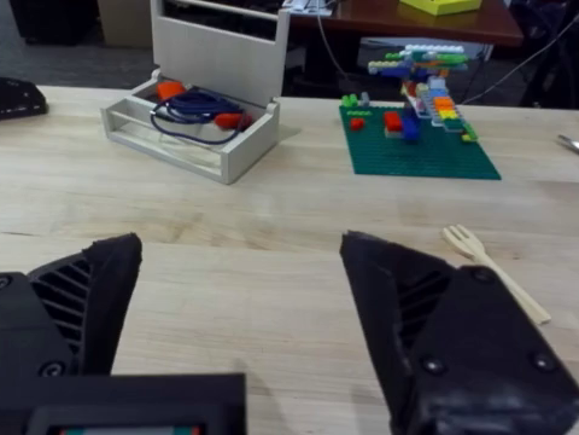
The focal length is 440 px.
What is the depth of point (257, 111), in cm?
53.0
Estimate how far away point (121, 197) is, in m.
0.457
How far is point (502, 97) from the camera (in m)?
2.611
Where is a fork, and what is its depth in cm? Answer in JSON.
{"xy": [462, 239], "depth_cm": 41.0}
